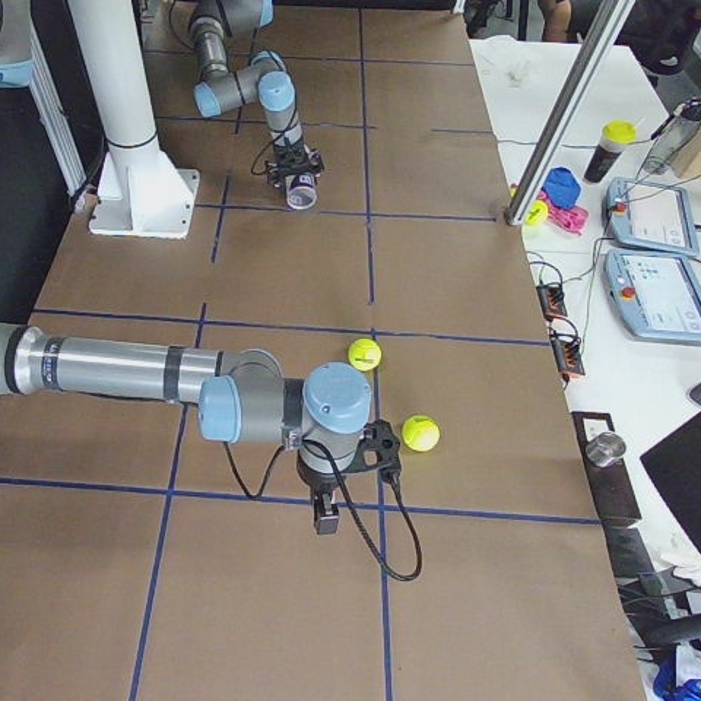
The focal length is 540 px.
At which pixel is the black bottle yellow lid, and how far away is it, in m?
(617, 135), 1.560 m
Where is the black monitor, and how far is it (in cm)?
(694, 473), 89.6 cm
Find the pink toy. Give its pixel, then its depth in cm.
(573, 219), 157.5 cm
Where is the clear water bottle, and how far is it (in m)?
(681, 129), 1.647 m
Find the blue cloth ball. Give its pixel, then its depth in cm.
(561, 186), 167.0 cm
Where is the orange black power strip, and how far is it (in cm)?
(551, 297), 138.2 cm
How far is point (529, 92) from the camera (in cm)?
199.6
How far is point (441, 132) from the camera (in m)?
1.69
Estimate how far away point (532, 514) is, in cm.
99.9
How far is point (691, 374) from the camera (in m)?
1.30
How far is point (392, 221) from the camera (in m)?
1.45
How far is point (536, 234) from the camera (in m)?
1.57
